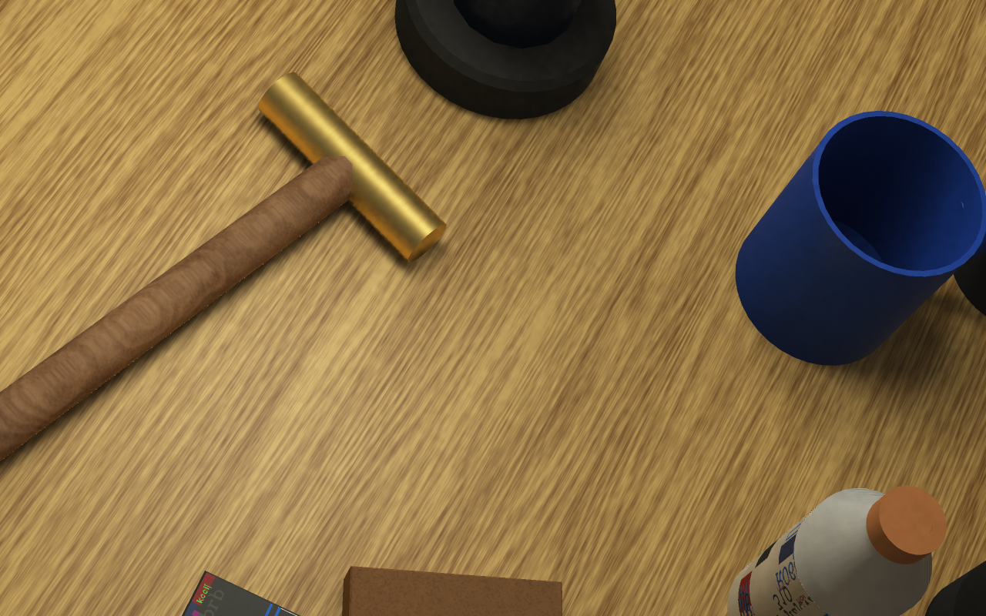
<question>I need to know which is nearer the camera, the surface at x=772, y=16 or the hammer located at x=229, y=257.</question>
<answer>The hammer located at x=229, y=257</answer>
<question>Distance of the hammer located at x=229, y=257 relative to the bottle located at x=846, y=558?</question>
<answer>Roughly 316 mm</answer>
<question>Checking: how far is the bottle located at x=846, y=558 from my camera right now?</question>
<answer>Roughly 760 mm</answer>
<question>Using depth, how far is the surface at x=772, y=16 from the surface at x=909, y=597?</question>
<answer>Roughly 387 mm</answer>
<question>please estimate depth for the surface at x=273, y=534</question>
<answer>Roughly 824 mm</answer>
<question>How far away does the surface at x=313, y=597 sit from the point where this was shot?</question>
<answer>Roughly 816 mm</answer>
